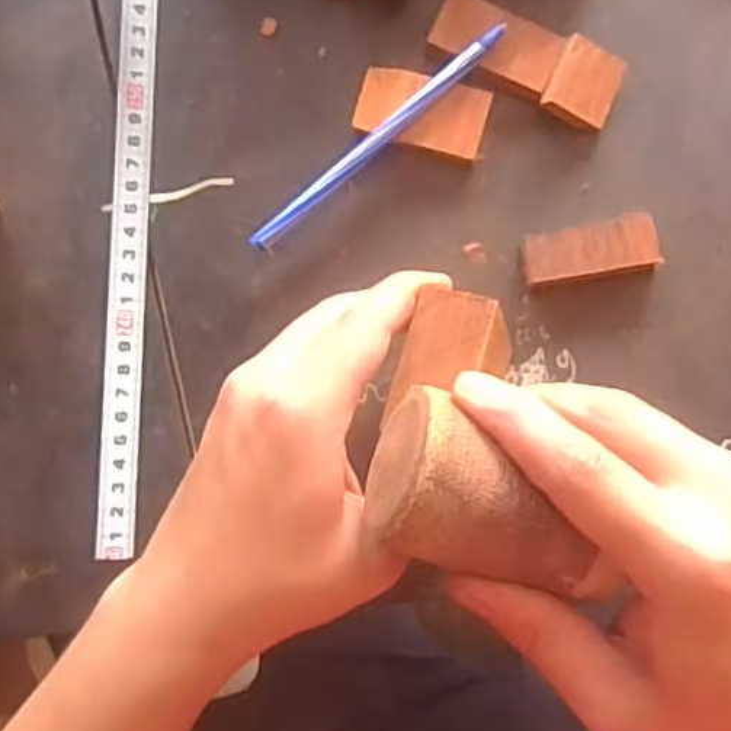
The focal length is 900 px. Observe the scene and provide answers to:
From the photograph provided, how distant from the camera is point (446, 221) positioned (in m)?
0.384

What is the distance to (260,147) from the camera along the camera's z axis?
39.1 cm

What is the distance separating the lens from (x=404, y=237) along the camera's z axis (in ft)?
1.264

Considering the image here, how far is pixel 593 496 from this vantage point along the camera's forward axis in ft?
0.811

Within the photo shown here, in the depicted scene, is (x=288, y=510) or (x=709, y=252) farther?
(x=709, y=252)

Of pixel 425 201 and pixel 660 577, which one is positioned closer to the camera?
pixel 660 577

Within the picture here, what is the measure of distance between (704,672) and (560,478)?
0.065 meters

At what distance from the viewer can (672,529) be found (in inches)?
9.57

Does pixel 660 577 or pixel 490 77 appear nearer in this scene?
pixel 660 577

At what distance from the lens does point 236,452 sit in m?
0.292

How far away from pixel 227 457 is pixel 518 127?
0.195 m

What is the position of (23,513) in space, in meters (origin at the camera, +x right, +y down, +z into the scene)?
(-0.146, 0.063, 0.390)

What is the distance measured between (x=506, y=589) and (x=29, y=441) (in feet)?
0.737

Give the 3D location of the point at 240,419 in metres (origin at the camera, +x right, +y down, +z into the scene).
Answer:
(-0.041, 0.017, 0.294)

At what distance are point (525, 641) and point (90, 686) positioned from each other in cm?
14.2

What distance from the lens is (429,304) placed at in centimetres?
31.8

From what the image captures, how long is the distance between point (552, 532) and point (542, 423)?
32 millimetres

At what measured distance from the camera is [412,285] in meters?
0.317

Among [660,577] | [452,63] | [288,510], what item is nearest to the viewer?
[660,577]

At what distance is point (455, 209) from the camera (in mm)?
384

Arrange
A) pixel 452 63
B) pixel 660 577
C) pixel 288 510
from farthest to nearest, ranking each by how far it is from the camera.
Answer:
pixel 452 63 > pixel 288 510 > pixel 660 577

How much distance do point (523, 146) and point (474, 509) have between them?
0.625ft

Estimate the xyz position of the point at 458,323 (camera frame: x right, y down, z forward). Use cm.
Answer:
(3.3, -1.5, 31.4)
